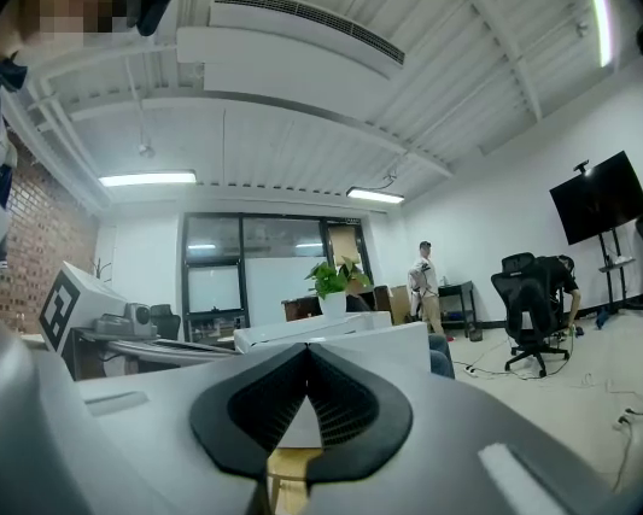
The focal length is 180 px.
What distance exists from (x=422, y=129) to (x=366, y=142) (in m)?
0.781

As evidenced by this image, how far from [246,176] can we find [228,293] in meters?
1.804

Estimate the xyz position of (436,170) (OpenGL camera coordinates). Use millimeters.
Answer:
(2053, 1549, -2824)

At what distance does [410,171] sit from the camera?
2.842 m

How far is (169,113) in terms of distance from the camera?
46.31 inches

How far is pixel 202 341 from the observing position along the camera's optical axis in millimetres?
2195

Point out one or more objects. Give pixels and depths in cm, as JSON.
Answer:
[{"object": "door", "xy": [390, 349], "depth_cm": 29.4}]

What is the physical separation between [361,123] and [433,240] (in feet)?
8.082

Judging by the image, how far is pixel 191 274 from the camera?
240.6cm

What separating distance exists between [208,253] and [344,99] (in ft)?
8.883

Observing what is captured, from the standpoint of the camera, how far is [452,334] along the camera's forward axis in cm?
253.6

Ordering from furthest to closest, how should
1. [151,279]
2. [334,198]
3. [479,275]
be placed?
[334,198], [479,275], [151,279]

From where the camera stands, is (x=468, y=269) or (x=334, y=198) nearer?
(x=468, y=269)

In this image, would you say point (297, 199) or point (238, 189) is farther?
point (297, 199)

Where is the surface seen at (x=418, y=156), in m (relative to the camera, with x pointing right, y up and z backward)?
(1.358, 1.415, -2.230)

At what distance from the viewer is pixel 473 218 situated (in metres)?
2.484

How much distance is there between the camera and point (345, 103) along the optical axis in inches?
51.88

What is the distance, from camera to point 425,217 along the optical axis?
3302mm
